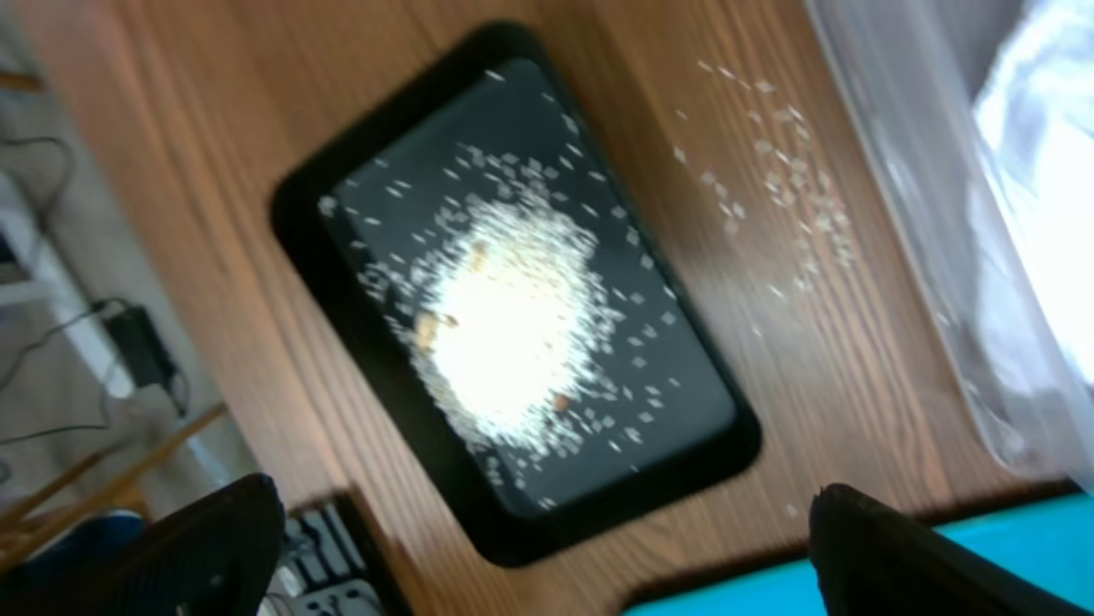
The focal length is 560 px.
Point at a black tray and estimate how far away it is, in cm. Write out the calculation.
Position in the image: (488, 101)
Edges: (385, 102), (637, 513)
Apparent size = √((637 - 385)² + (513 - 102)²) = 482 px
Physical size ≈ 28.7 cm
Distance = focal length × physical size / apparent size = 560 × 28.7 / 482 = 33.3 cm
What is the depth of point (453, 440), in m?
0.37
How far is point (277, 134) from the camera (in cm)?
35.1
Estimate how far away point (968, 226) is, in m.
0.28
